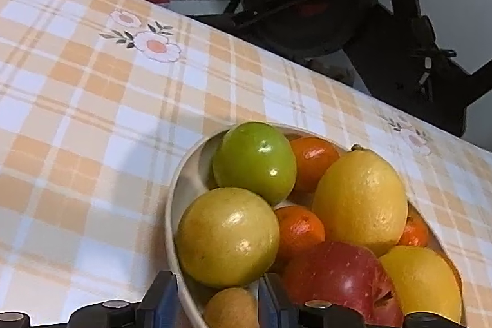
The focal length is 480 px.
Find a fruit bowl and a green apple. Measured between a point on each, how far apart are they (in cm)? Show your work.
Fruit bowl: at (190, 179), depth ≈ 24.5 cm
Green apple: at (255, 159), depth ≈ 24.5 cm
Difference across the image ≈ 3.4 cm
Depth difference = 24.5 − 24.5 = 0.0 cm
Straight-line distance = √(difference across the image² + depth difference²) = √(3.4² + 0.0²) = 3.4 cm
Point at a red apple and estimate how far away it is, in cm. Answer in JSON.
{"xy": [337, 272], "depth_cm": 18.1}
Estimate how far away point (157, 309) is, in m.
0.11
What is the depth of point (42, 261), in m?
0.20
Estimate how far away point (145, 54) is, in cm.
34.2
